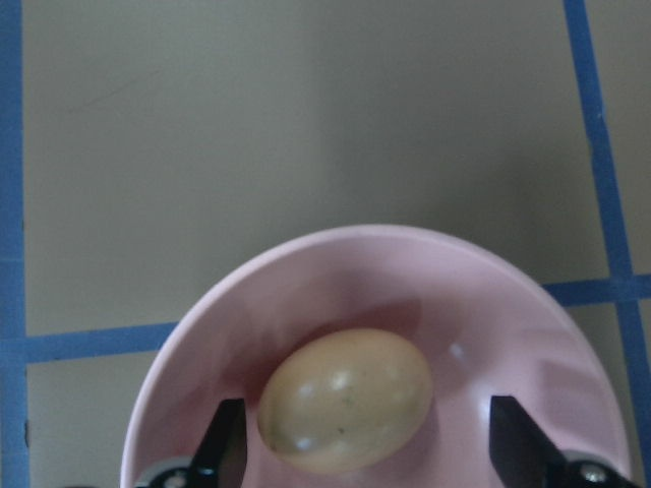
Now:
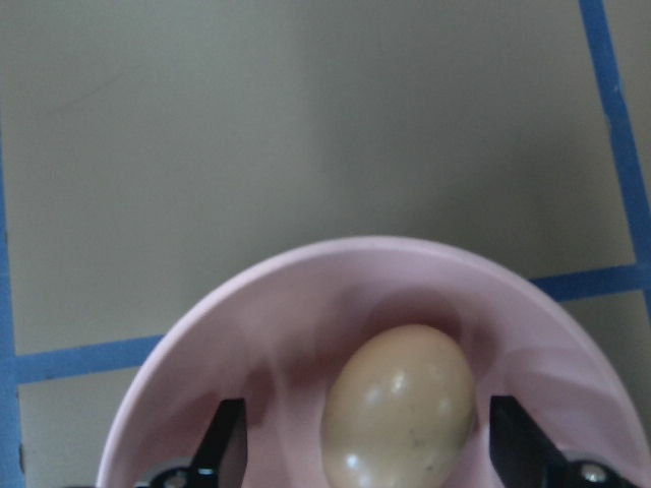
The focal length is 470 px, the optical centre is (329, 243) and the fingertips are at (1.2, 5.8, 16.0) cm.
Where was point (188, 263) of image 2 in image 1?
[195, 256]
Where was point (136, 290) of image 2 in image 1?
[144, 280]
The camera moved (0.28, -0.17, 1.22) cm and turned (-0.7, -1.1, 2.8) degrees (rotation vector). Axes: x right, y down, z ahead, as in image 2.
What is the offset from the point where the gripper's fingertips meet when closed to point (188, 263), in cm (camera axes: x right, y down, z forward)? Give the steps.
In image 1: (195, 256)
Lens distortion: small
Without the rotation = (195, 256) rotated by (0.7, 1.1, -2.8) degrees = (205, 256)
Shift in x = 205 - 188 = 17 px
Pixels from centre = 205 - 329 = -124 px
Depth = (focal length * move right - pixels from centre * move ahead) / shift = (470 * 0.28 - (-124) * 1.22) / 17 = (131.6 - (-151.28)) / 17 = 282.88 / 17 = 16.6 cm
Right of the camera = (x - centre x) * depth / focal length = (188 - 329) * 16.6 / 470 = -5.0 cm
Down from the camera = (y - centre y) * depth / focal length = (263 - 243) * 16.6 / 470 = 0.7 cm
From the fingertips = (right, down, depth) - fingertips = (-5.0, 0.7, 16.6) - (1.2, 5.8, 16.0) = (-6.2, -5.1, 0.6) cm
Between the fingers? no
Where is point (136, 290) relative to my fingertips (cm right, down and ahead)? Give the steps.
In image 1: (144, 280)
Lens distortion: small
Without the rotation = (144, 280) rotated by (0.7, 1.1, -2.8) degrees = (156, 283)
Shift in x = 156 - 136 = 20 px
Pixels from centre = 156 - 329 = -173 px
Depth = (focal length * move right - pixels from centre * move ahead) / shift = (470 * 0.28 - (-173) * 1.22) / 20 = (131.6 - (-211.06)) / 20 = 342.66 / 20 = 17.1 cm
Right of the camera = (x - centre x) * depth / focal length = (136 - 329) * 17.1 / 470 = -7.0 cm
Down from the camera = (y - centre y) * depth / focal length = (290 - 243) * 17.1 / 470 = 1.7 cm
From the fingertips = (right, down, depth) - fingertips = (-7.0, 1.7, 17.1) - (1.2, 5.8, 16.0) = (-8.2, -4.1, 1.1) cm
Between the fingers? no
